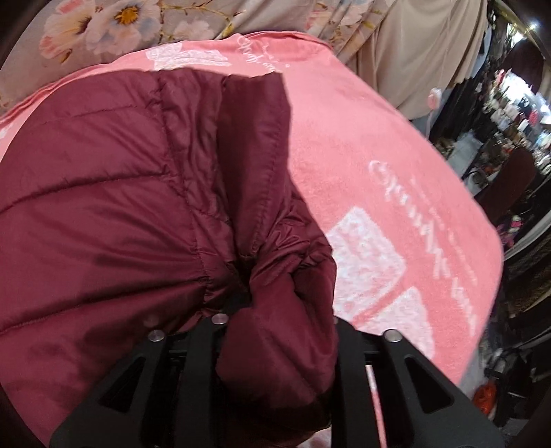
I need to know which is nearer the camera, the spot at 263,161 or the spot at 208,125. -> The spot at 263,161.
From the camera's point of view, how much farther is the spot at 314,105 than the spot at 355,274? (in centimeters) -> 14.6 cm.
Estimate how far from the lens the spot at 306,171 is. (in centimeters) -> 23.9 cm.
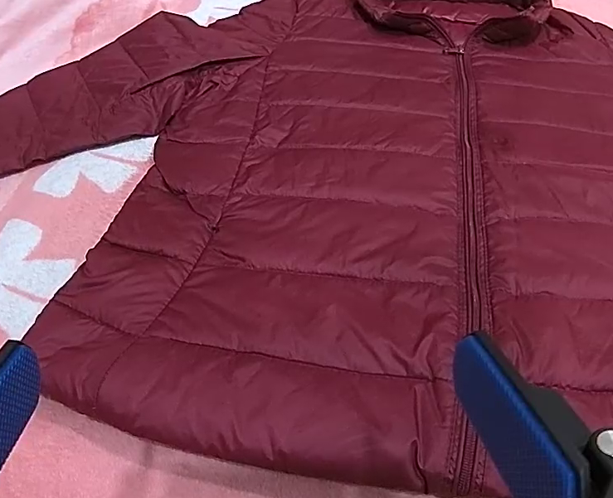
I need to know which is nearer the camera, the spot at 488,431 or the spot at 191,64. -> The spot at 488,431.
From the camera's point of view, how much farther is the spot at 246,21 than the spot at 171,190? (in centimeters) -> 16.0 cm.
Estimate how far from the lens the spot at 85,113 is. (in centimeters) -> 44.6 cm.
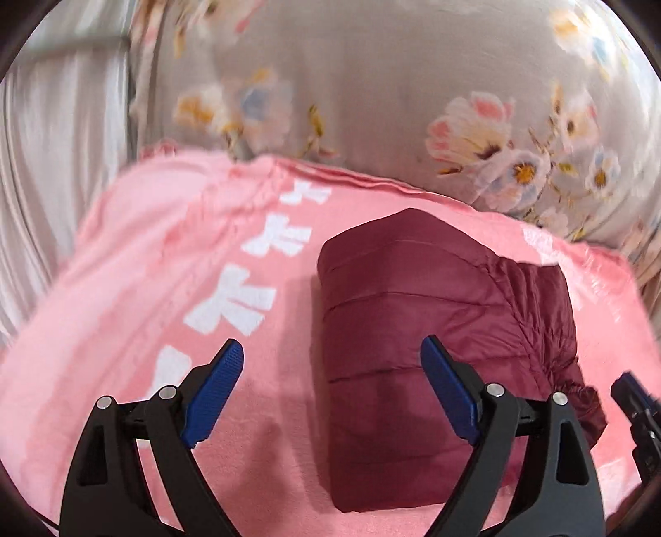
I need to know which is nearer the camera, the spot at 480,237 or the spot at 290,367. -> The spot at 290,367.
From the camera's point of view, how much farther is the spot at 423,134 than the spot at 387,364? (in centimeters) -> 25.2 cm.
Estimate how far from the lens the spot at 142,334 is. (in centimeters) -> 23.4 cm.
